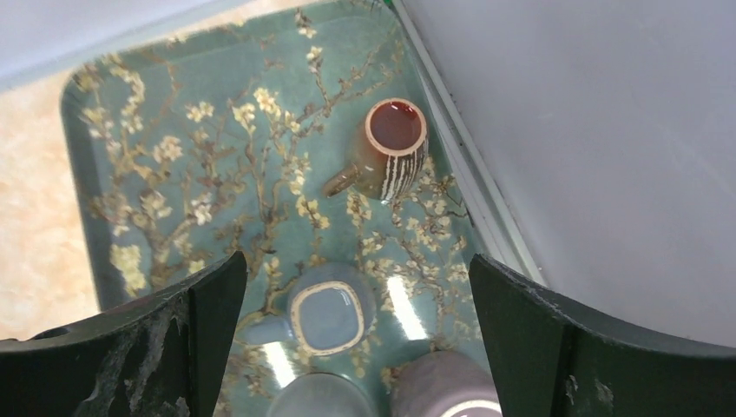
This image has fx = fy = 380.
Q1. Suppose the gripper picks items starting from the bottom of the frame and working up. Which of the blue-grey mug or the brown cup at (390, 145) does it pick second?
A1. The brown cup

Q2. Zoomed in at the top of this image and scrolling down, which of the grey rounded lid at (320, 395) or the blue-grey mug comes into view first?
A2. The blue-grey mug

